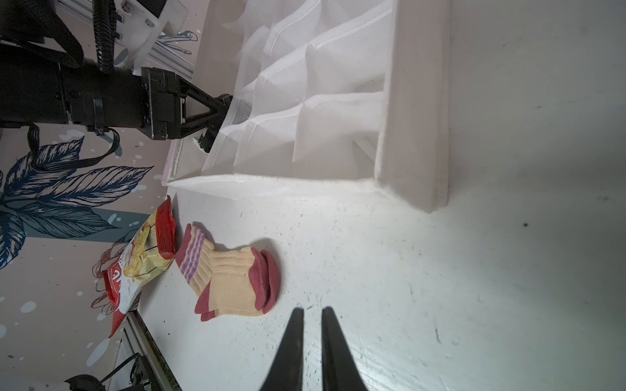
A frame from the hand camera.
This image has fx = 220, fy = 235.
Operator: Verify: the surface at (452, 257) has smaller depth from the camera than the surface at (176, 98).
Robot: yep
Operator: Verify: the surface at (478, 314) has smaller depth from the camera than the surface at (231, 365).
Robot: yep
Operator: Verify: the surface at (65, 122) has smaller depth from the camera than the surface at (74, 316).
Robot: yep
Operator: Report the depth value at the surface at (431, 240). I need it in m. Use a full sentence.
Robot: The surface at (431, 240) has a depth from the camera of 0.171 meters.
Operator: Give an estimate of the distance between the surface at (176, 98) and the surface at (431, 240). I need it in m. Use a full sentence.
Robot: A string stretched from the surface at (176, 98) to the surface at (431, 240) would measure 0.294 meters.
